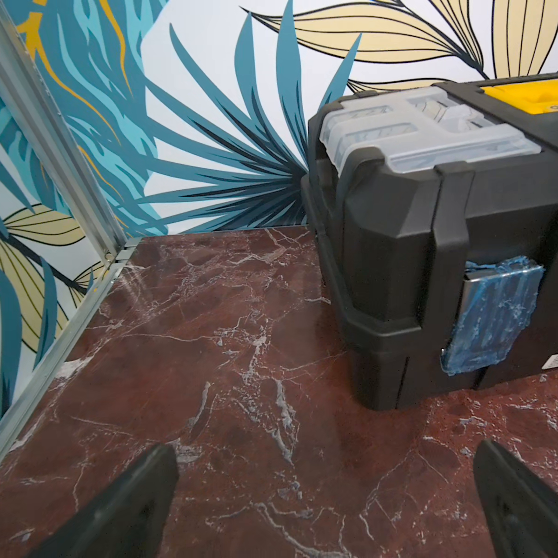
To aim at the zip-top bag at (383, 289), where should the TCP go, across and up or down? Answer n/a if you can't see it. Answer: n/a
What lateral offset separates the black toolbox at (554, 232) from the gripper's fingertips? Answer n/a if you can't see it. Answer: 118 mm right
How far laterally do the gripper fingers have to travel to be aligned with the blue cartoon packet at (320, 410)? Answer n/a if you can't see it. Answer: n/a
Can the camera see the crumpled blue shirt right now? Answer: no
